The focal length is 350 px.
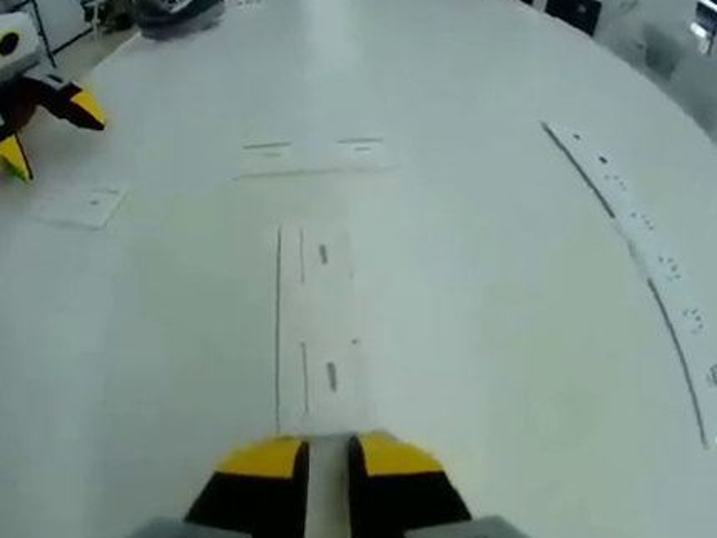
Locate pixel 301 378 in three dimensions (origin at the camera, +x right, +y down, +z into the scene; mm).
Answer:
(-25, 50, 153)

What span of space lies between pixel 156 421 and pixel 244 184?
16.2 cm

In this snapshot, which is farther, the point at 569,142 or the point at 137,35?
the point at 137,35

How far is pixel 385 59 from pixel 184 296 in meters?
0.37

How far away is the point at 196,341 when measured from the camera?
15.9 cm

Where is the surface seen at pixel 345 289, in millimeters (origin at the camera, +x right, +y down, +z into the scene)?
(-7, 11, 182)

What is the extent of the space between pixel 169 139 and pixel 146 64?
0.28 metres

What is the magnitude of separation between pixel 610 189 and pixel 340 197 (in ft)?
0.82

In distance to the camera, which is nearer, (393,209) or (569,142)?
(393,209)

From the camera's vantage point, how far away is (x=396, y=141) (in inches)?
10.49

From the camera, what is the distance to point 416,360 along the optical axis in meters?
0.16

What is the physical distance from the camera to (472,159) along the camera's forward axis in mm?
259

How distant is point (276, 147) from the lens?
0.834 feet

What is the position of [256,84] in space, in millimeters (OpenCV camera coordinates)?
(-105, -198, 328)

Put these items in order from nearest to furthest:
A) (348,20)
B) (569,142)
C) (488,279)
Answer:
(488,279), (569,142), (348,20)

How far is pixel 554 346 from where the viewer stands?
0.551ft

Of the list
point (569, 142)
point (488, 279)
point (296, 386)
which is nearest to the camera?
point (296, 386)

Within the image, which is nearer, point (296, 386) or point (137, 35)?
point (296, 386)

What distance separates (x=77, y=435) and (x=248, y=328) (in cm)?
11.1

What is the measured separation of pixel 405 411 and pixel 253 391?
6.9 cm

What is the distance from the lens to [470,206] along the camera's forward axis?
22.6 centimetres

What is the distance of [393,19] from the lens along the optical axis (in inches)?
20.85

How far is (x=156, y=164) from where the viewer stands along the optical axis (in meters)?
0.24
